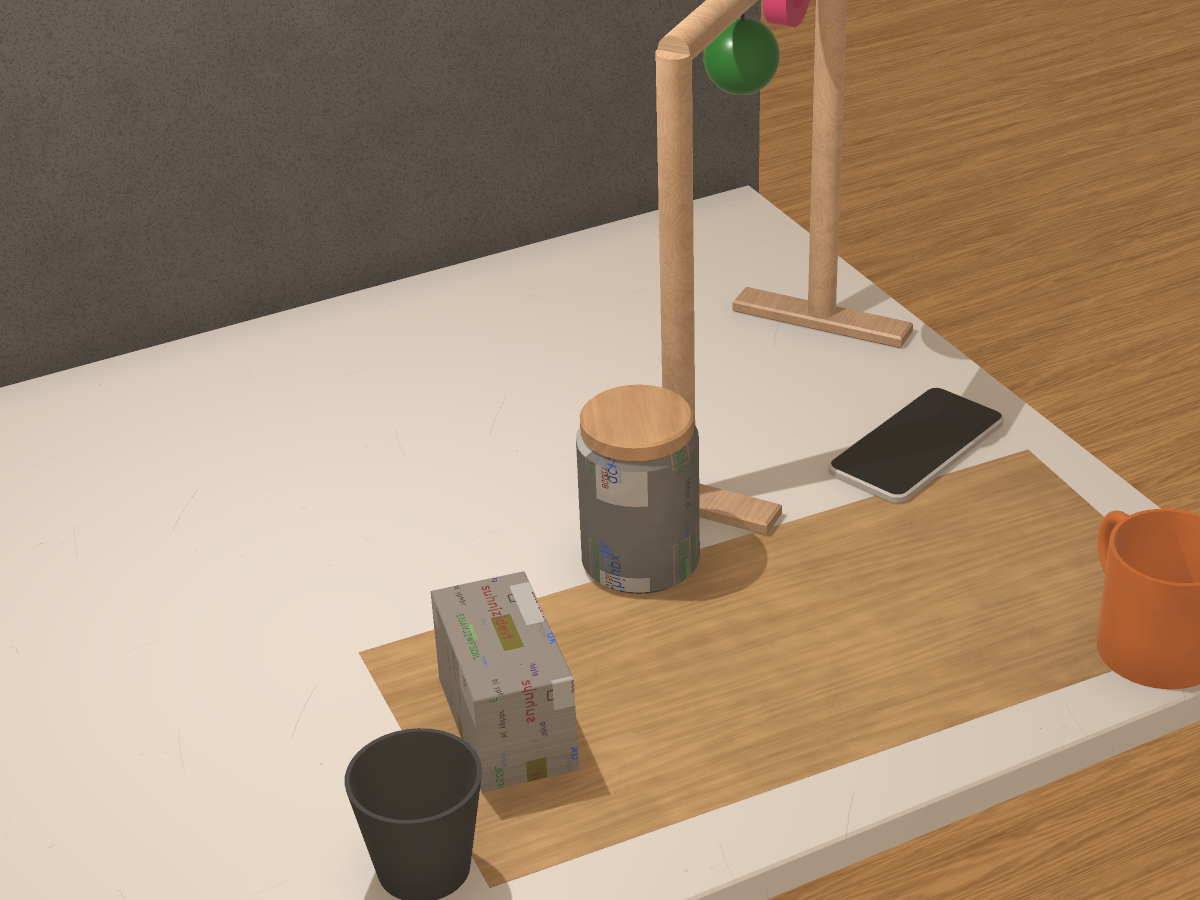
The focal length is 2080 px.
Input: The phone at <915, 445>: how much farther than the box at <505, 680>? Spell it out.
Output: Thirty-three centimetres.
Input: distance between the phone at <915, 445> and the jar at <638, 488>? Spell it out.
Output: Thirty centimetres.
Input: Is the ball at <742, 57> less than 80 centimetres out from the lens? Write 1 for yes and 0 for no.
Output: 0
Input: From the camera's point of view, which is nearer: the jar at <638, 488> or the surface at <621, 370>?
Output: The jar at <638, 488>.
Input: If I drew a straight line from the surface at <621, 370> to the surface at <1012, 415>, how long would it be? Spell it out.
Output: Thirty-three centimetres.
Input: Can you see whether the surface at <237, 65> or the surface at <672, 466> is farther from the camera?
Output: The surface at <237, 65>.
